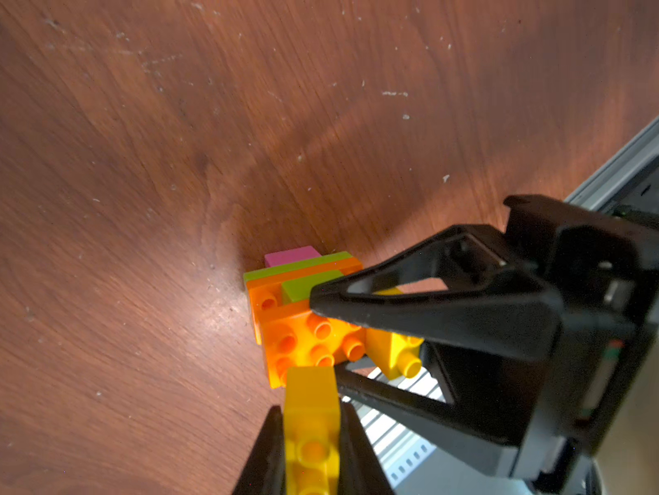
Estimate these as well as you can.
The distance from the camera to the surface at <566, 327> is 87 millimeters.
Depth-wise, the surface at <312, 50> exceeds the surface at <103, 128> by 28 millimeters.
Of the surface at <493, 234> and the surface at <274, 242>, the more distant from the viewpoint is the surface at <274, 242>.
